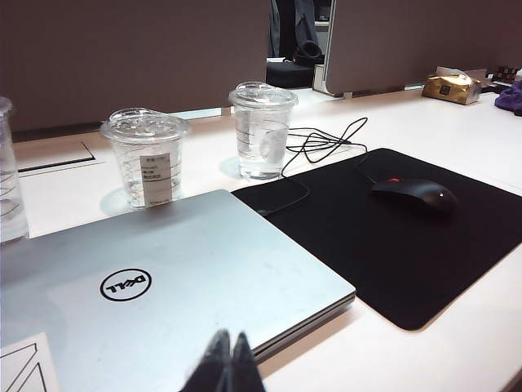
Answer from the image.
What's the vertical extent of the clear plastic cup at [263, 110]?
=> About 0.124 m
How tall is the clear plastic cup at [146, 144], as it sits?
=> About 0.111 m
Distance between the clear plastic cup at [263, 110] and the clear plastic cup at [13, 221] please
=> About 0.301 m
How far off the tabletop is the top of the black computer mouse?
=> About 0.034 m
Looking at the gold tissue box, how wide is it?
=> About 0.080 m
